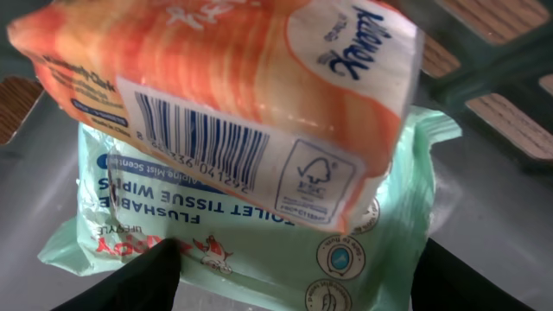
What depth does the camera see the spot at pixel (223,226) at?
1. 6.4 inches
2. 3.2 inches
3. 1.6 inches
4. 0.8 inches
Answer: 2.
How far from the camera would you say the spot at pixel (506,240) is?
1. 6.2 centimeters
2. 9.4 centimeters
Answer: 2.
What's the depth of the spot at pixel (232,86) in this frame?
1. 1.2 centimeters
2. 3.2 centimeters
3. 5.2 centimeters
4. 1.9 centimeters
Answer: 3.
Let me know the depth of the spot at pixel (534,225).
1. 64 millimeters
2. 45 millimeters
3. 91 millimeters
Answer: 3.
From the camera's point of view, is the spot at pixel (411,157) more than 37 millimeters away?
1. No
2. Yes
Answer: 2.
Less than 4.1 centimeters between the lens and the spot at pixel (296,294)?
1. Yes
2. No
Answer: 2.
